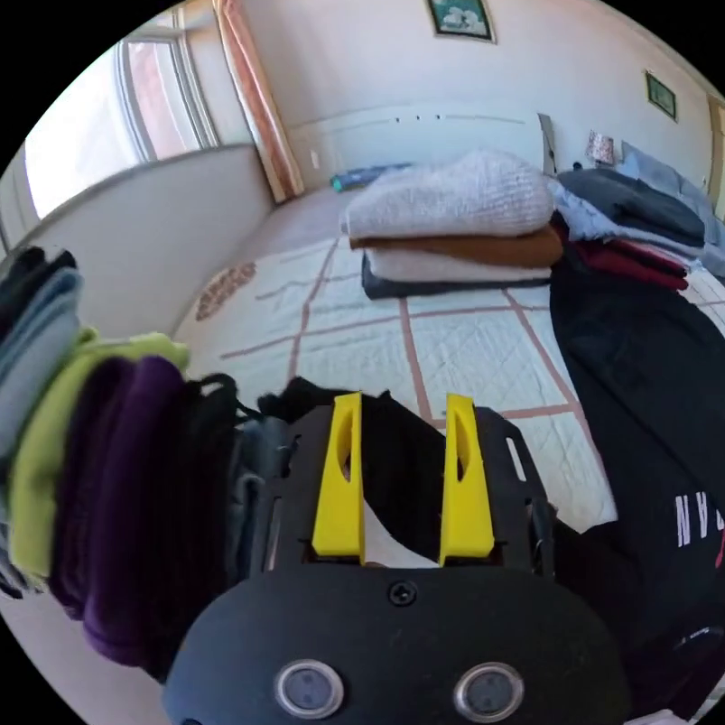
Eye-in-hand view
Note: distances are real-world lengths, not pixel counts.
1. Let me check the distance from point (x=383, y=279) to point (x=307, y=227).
Around 64.8 cm, point to point.
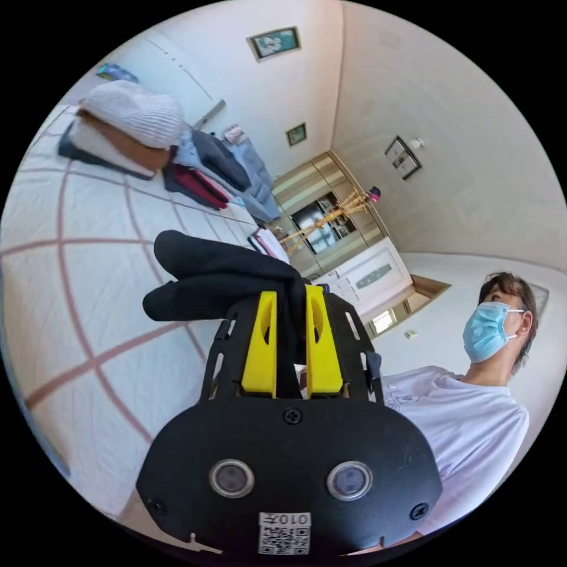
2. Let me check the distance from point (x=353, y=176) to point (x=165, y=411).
Around 454.1 cm, point to point.
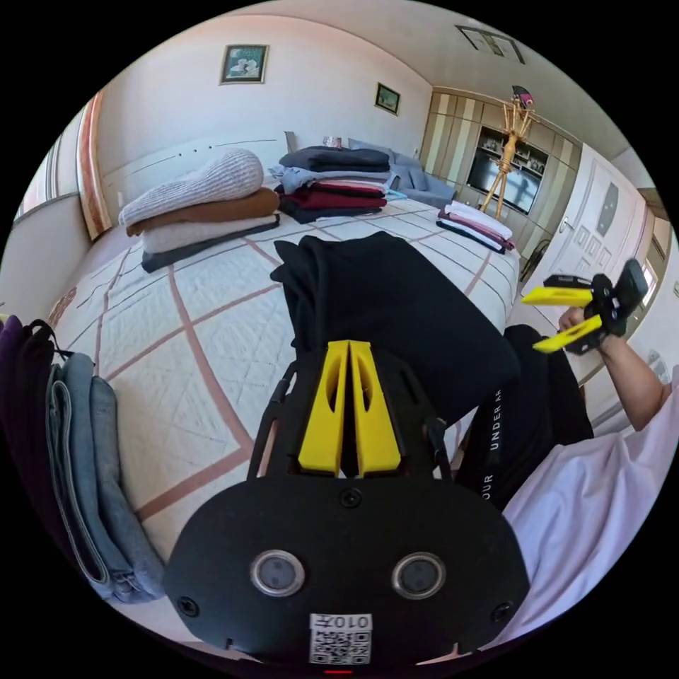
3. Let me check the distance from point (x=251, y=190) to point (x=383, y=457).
Around 52.8 cm, point to point.
